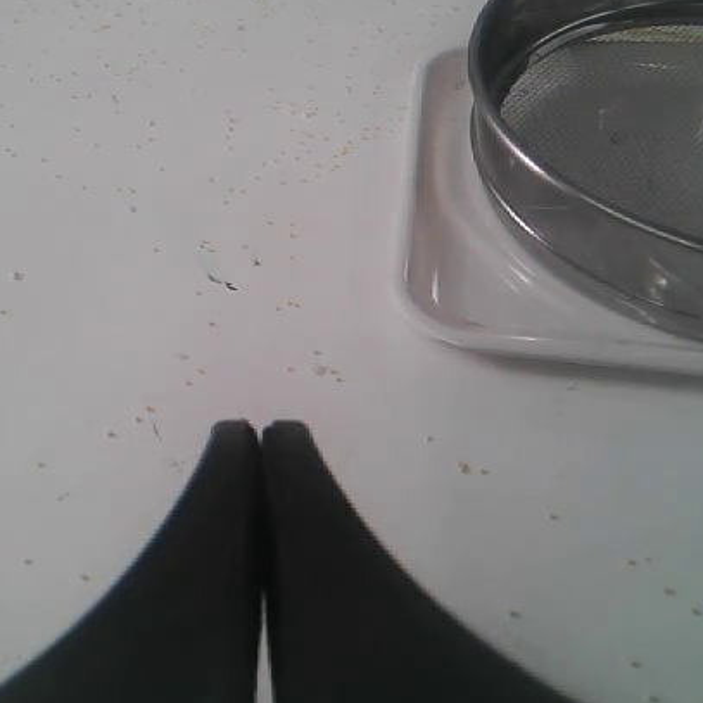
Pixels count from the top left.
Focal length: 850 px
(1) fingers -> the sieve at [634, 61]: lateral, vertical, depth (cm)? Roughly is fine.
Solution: right 18 cm, up 2 cm, forward 30 cm
